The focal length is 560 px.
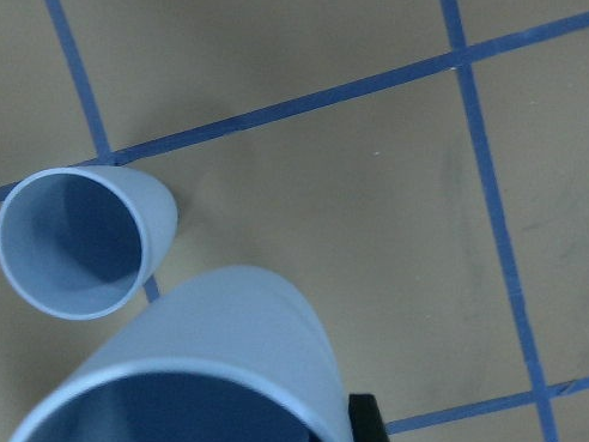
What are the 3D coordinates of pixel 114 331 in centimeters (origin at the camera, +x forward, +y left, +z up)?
(40.3, 13.0, -8.0)

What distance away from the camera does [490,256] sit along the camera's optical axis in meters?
0.372

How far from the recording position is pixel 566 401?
0.386m

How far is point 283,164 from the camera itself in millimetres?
371

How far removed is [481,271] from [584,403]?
12.2 cm

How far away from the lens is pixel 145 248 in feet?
0.938

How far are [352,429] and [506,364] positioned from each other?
28.4 cm

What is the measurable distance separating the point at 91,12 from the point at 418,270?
0.897 ft

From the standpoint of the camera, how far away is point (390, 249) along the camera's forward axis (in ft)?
1.234

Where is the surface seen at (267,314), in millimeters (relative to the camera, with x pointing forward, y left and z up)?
(193, 9, -32)

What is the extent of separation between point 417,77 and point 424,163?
55 mm

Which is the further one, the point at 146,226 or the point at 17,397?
the point at 17,397

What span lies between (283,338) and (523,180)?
25.4cm

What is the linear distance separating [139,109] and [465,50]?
213 mm

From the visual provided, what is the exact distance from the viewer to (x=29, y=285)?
30.1 cm

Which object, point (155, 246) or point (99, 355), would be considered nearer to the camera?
point (99, 355)

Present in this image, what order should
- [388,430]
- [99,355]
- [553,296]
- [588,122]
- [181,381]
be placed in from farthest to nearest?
[388,430] > [553,296] > [588,122] > [181,381] > [99,355]

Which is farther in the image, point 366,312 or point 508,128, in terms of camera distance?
point 366,312

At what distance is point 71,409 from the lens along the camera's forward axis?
0.162m

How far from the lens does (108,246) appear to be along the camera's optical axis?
0.377 metres

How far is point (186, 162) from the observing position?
376 mm

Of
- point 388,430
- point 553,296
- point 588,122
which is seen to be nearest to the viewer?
point 588,122

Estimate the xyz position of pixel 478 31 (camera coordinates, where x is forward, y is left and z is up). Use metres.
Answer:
(0.346, -0.114, 0.118)
